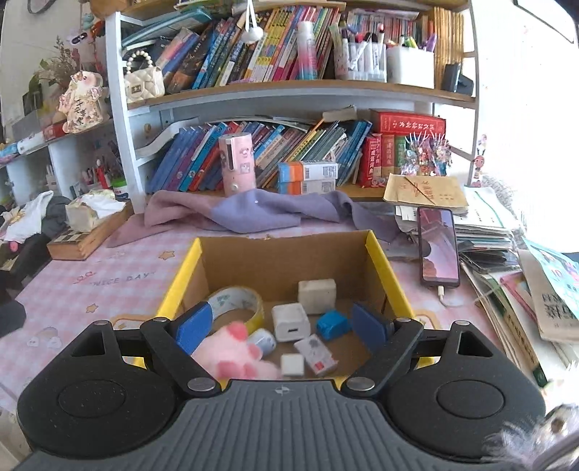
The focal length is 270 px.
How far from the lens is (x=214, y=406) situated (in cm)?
4.8

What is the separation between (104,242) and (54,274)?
16.8 cm

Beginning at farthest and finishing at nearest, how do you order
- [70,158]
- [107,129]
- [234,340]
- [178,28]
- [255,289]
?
[107,129] > [70,158] > [178,28] > [255,289] > [234,340]

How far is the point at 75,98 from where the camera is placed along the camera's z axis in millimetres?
522

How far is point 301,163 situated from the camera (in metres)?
0.650

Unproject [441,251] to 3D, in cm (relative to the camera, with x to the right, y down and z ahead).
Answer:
(28.3, 1.7, 41.7)

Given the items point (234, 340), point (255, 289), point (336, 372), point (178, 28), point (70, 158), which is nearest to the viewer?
point (234, 340)

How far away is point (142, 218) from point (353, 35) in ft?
2.211

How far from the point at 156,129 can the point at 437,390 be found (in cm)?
98.0

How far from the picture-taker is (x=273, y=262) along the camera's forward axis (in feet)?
1.226

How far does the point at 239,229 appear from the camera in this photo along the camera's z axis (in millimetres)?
593

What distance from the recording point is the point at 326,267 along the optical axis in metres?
0.374

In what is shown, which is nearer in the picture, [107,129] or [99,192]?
[99,192]

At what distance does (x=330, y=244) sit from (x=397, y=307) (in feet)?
0.453

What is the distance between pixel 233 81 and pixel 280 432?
70.2 cm

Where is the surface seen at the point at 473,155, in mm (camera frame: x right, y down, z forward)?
(511, -228, 556)

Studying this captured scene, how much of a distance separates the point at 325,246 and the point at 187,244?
34.7 cm

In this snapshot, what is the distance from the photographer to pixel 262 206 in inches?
23.88

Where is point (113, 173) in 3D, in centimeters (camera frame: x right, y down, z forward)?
(-61.3, -25.1, 83.2)

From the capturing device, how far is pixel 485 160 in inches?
21.70

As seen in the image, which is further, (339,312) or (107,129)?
(107,129)

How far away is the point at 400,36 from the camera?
1.666 ft
